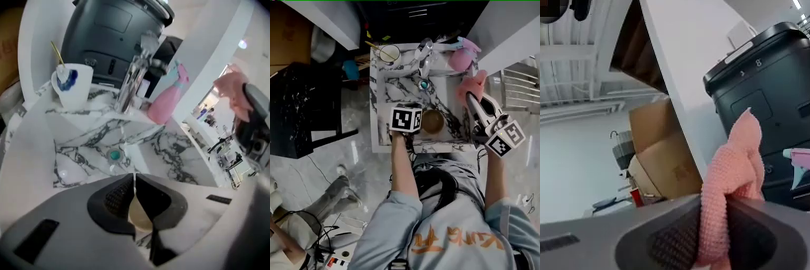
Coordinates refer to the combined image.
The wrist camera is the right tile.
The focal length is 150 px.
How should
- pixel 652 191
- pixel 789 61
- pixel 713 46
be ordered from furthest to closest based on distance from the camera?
pixel 713 46, pixel 652 191, pixel 789 61

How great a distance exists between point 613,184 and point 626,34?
262.7cm

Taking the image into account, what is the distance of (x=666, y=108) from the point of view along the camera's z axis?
915 mm

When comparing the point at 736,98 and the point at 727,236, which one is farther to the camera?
the point at 736,98

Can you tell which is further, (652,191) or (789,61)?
(652,191)

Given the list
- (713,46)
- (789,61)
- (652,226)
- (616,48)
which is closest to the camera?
(652,226)

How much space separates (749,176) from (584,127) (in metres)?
3.542

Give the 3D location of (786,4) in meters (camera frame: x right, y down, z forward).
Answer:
(3.162, -4.030, 2.697)

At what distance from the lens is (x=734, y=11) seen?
2126 millimetres

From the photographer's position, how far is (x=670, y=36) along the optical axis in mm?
960

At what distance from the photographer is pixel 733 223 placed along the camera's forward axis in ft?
0.299

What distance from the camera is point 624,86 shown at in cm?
288.7

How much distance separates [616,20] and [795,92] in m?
1.866

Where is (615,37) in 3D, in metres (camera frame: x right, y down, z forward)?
(-0.787, -1.157, 1.654)

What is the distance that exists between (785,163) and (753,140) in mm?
493

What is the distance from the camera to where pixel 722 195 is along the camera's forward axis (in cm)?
9.7

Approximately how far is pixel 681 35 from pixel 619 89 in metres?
2.214

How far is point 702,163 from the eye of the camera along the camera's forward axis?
803 millimetres

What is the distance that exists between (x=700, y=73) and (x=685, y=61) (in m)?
0.138

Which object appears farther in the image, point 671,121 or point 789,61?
point 671,121

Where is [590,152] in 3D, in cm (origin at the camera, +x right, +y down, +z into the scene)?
(-170.5, 36.0, 297.2)

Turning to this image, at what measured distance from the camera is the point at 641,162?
0.867 metres

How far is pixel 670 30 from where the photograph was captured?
0.986 meters
